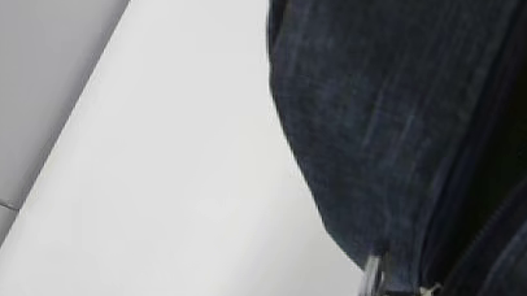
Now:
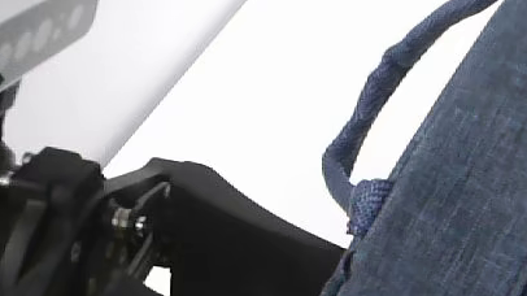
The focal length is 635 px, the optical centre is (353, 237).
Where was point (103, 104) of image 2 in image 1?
[60, 30]
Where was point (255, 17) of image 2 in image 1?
out of view
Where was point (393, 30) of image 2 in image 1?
out of view
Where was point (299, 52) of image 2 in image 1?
out of view
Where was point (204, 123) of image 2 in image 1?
[170, 30]
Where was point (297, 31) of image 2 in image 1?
out of view
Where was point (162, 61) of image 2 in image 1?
out of view
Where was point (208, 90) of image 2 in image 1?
out of view
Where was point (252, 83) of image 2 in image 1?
out of view
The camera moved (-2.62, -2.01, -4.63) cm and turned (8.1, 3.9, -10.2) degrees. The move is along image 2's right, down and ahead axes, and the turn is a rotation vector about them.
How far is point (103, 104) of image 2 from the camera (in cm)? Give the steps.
Match in image 1: (60, 30)
Lens distortion: small
Without the rotation = (60, 30) rotated by (-8.1, -3.9, 10.2) degrees = (53, 69)
Shift in x = 53 - 103 = -50 px
Pixels from centre = 53 - 353 = -300 px
Depth = (focal length * move right - pixels from centre * move ahead) / shift = (635 * (-2.62) - (-300) * (-4.63)) / (-50) = (-1663.7 - 1389) / (-50) = -3052.7 / (-50) = 61.1 cm
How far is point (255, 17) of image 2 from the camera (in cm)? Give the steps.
Match in image 1: out of view, so can't triangulate
Estimated depth ≈ 67.0 cm
